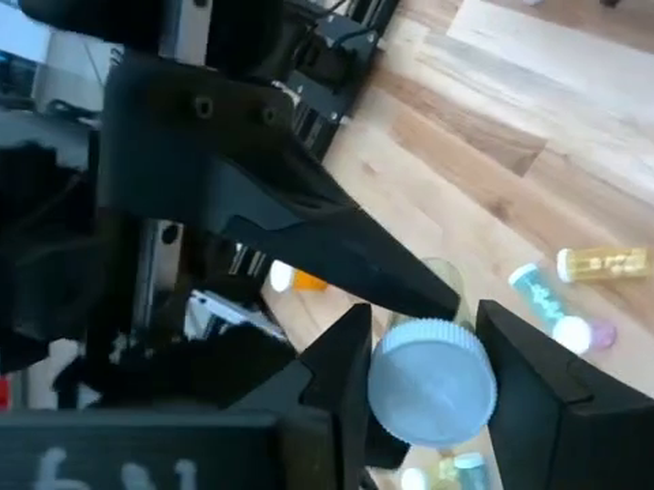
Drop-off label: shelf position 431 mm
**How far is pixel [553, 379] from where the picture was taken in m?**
0.064 metres

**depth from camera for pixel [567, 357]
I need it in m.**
0.071 metres

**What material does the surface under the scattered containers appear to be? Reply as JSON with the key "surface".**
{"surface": "wood"}

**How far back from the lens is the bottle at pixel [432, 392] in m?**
0.082 metres

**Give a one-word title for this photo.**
Gripping

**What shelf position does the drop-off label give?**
The drop-off label gives a shelf position of 431 mm.

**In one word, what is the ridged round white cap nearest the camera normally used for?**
Sealing

